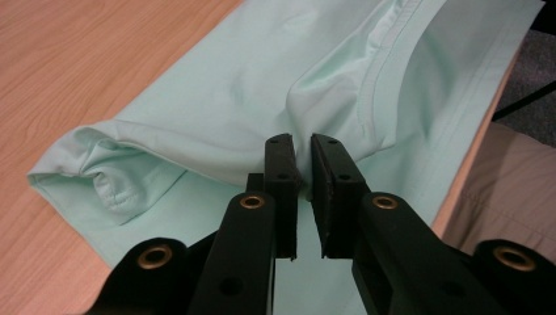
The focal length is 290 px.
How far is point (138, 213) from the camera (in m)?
0.178
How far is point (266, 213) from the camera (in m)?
0.072
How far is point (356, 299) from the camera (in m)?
0.147
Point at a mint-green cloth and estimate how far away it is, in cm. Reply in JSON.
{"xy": [369, 74], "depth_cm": 13.6}
